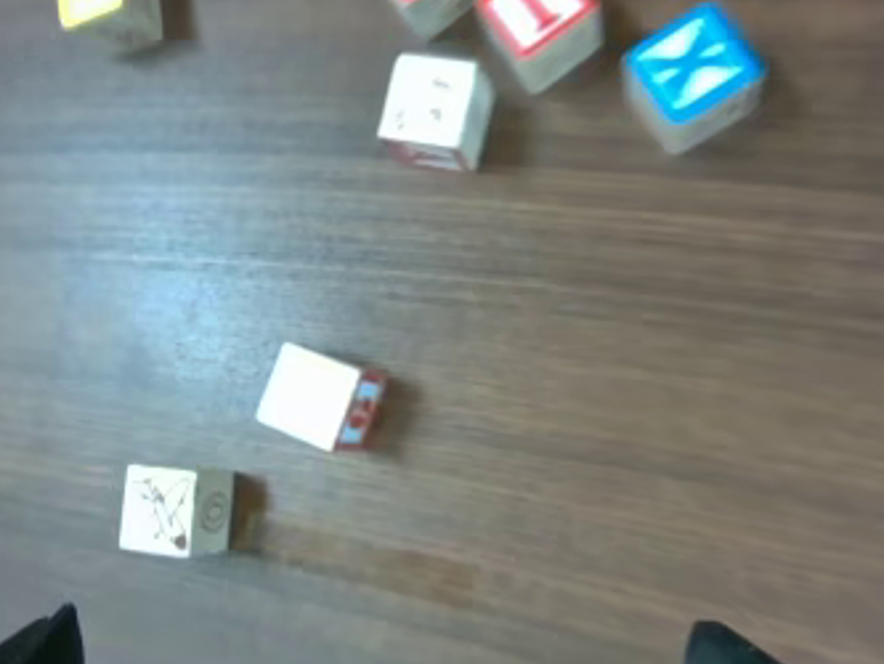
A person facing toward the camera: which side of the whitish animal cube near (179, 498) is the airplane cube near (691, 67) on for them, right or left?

left

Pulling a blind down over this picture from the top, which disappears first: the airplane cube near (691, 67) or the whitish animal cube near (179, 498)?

the airplane cube

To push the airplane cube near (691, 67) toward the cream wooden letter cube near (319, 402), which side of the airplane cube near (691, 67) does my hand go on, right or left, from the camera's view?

right

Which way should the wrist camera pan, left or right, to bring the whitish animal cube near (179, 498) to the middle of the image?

left

